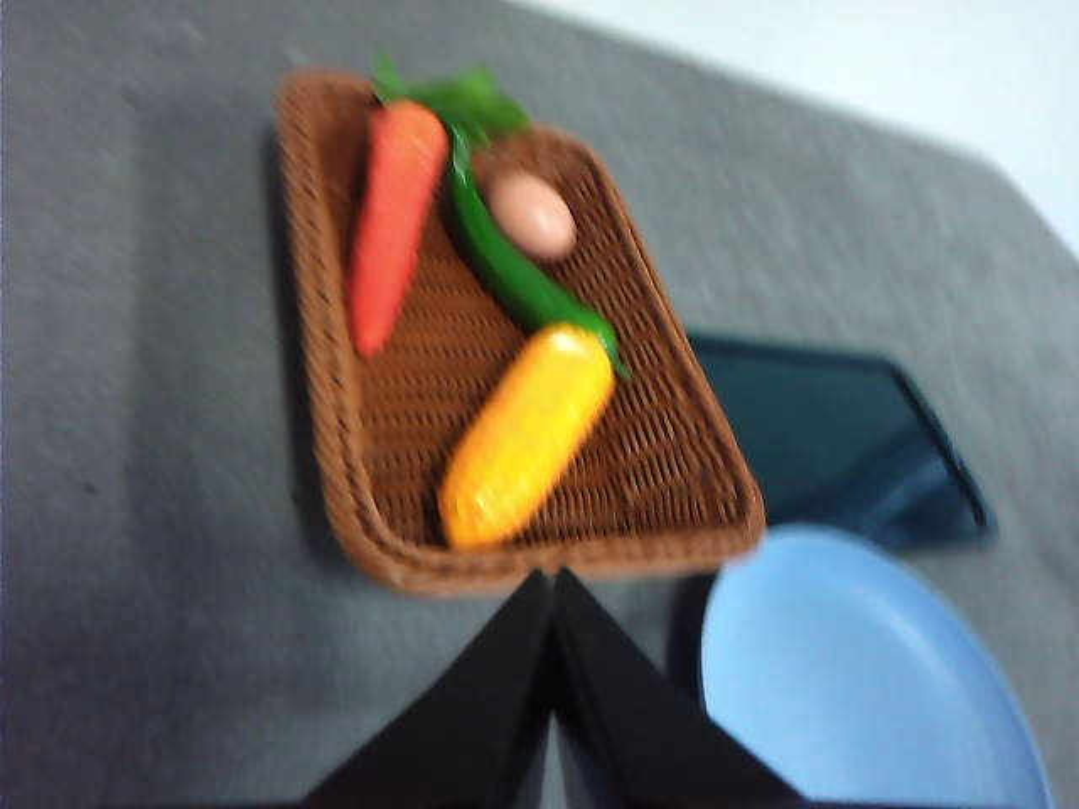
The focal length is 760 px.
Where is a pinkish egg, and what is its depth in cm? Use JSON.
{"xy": [533, 214], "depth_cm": 44.7}
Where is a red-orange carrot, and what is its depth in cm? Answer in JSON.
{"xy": [391, 218], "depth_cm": 38.3}
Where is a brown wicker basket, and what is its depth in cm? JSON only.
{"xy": [661, 459], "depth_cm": 38.5}
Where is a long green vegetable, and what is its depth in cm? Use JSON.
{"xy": [506, 278], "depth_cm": 42.3}
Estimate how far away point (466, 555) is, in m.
0.270
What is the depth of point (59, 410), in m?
0.305
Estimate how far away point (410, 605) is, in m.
0.320
